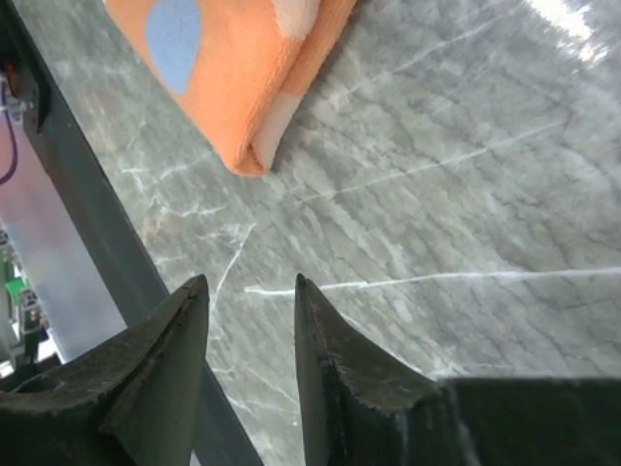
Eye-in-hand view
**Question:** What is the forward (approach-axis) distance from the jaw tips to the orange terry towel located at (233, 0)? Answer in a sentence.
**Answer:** The forward distance from the fingertips along the gripper's pointing direction to the orange terry towel located at (233, 0) is 11.0 centimetres.

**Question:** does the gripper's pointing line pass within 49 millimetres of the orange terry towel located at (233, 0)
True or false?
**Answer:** True

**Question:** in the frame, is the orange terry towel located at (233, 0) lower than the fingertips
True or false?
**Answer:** False.

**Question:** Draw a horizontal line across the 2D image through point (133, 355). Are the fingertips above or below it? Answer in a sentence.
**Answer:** The fingertips appear above point (133, 355) in the 2D image.

